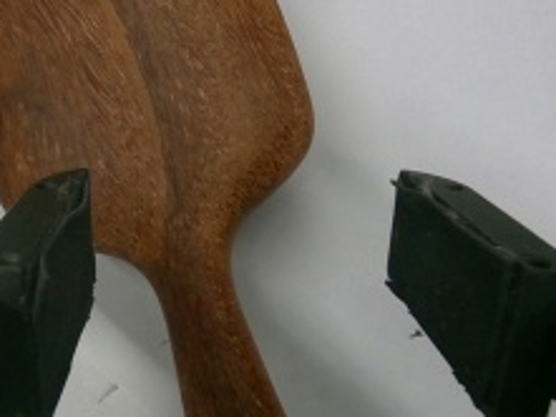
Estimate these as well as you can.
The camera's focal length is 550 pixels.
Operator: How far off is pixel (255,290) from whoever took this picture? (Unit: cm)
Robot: 14.9
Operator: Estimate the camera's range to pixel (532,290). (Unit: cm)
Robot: 7.4
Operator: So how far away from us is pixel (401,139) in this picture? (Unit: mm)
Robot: 167
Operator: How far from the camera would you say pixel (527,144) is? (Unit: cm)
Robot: 16.8
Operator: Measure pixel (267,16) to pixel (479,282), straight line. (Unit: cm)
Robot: 8.5
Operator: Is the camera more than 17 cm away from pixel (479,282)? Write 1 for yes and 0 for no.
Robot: 0
